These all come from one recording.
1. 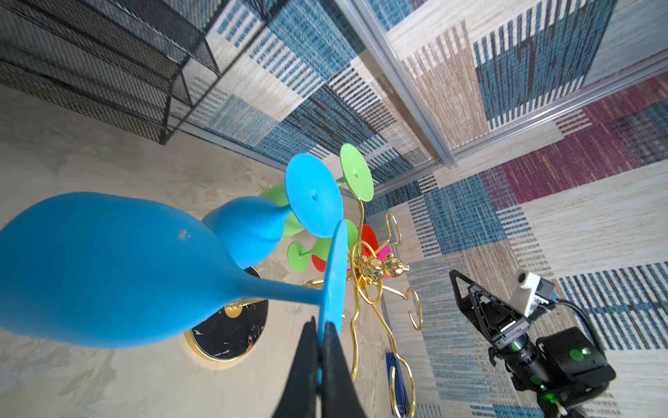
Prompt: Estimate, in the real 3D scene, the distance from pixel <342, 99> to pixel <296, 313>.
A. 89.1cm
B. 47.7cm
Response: B. 47.7cm

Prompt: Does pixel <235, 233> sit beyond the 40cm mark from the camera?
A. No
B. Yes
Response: A. No

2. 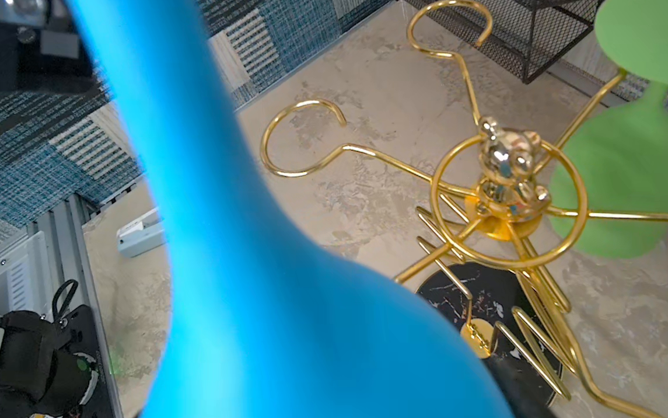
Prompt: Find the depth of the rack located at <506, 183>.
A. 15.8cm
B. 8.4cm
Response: A. 15.8cm

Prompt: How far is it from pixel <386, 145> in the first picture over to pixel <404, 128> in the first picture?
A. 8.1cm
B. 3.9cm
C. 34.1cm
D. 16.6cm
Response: A. 8.1cm

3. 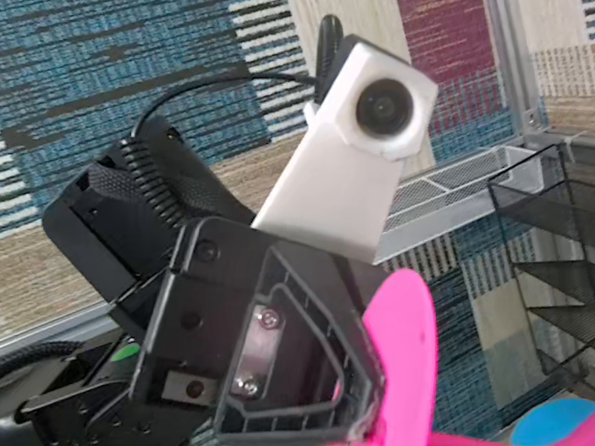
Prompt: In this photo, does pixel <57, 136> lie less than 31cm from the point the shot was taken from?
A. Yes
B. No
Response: B. No

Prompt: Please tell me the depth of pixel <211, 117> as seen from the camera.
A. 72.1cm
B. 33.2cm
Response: A. 72.1cm

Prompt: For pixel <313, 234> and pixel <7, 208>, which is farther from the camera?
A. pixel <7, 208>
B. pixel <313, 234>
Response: A. pixel <7, 208>

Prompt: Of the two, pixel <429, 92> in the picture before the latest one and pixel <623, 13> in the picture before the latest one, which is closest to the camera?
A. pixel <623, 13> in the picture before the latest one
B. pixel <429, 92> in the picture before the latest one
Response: A. pixel <623, 13> in the picture before the latest one

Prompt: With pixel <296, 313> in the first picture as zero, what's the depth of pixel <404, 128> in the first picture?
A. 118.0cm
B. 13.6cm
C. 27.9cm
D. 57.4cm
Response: B. 13.6cm

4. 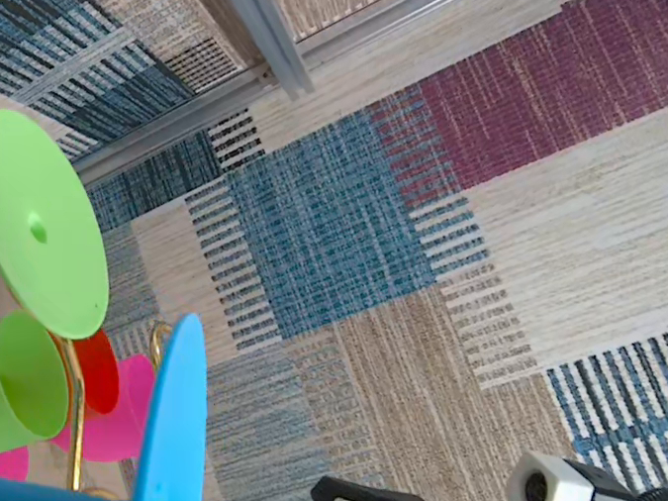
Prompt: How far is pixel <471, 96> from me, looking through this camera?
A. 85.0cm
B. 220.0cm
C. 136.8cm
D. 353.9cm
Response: A. 85.0cm

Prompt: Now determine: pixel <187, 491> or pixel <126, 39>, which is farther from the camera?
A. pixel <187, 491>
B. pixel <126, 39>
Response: B. pixel <126, 39>

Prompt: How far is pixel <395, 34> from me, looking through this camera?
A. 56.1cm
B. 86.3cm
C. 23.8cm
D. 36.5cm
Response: B. 86.3cm

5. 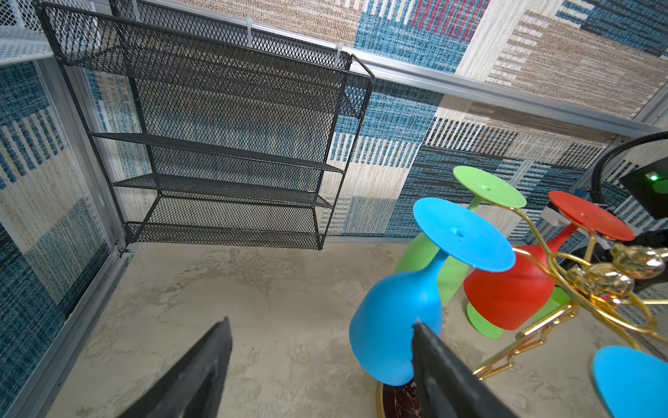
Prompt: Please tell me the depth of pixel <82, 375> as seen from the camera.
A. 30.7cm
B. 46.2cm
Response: A. 30.7cm

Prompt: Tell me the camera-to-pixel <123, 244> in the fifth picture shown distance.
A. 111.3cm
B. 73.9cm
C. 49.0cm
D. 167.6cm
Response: C. 49.0cm

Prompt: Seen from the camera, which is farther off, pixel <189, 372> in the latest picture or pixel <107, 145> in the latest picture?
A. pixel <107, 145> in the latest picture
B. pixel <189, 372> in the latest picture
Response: A. pixel <107, 145> in the latest picture

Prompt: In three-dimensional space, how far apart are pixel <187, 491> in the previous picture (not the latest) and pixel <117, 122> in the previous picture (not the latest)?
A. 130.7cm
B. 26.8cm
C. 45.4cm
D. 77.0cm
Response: D. 77.0cm

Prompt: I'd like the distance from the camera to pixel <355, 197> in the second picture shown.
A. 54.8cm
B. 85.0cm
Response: A. 54.8cm

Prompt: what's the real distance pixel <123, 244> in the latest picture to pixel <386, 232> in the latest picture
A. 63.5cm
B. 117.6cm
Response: A. 63.5cm

